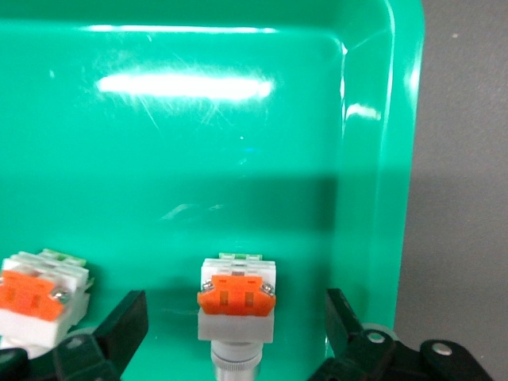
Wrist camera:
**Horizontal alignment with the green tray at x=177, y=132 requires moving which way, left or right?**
Looks like left.

